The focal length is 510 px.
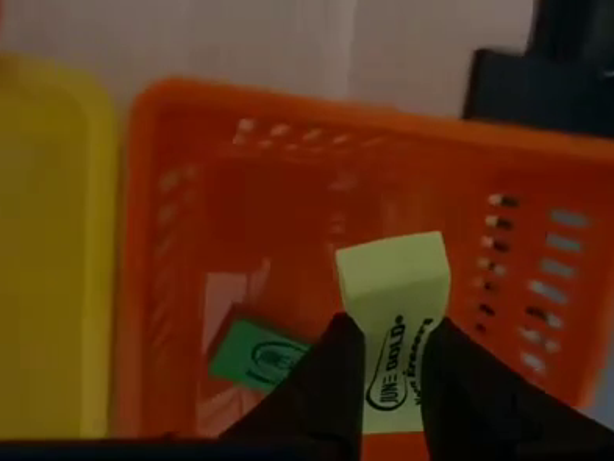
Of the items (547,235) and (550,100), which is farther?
(550,100)

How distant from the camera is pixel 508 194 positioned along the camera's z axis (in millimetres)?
154

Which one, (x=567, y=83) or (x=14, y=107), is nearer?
(x=14, y=107)

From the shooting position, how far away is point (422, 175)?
0.159 metres

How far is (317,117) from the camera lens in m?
0.101

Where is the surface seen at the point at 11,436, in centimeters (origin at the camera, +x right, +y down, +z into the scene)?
(-9.0, 6.3, 15.9)

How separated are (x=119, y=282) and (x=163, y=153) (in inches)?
1.06

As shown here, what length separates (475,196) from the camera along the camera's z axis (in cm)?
16.5

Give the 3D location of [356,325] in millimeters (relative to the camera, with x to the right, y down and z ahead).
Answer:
(10, 18, 96)

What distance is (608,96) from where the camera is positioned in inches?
6.77

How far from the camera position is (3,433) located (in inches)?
6.22

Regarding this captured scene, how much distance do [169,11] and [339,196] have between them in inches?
2.78

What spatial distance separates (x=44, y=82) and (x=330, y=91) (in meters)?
0.082

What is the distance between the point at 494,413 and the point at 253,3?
0.427ft

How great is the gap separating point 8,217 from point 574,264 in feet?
0.505

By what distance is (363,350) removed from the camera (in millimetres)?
87

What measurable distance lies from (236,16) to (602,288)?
123 mm

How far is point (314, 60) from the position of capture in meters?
0.156

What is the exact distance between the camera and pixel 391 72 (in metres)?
0.161

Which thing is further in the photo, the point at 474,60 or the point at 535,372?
the point at 474,60

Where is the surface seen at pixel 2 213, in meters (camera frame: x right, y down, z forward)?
(-0.083, -0.005, 0.145)
